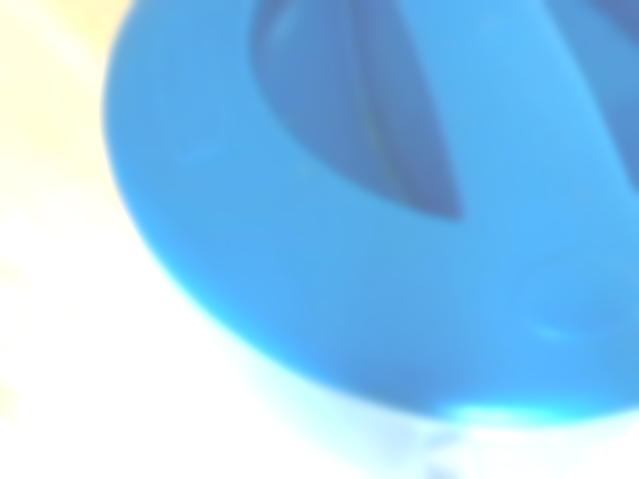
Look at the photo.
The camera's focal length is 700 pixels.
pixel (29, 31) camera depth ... 0.347m
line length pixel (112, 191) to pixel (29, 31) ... 0.089m
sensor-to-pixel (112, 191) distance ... 0.378m
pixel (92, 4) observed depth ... 0.351m
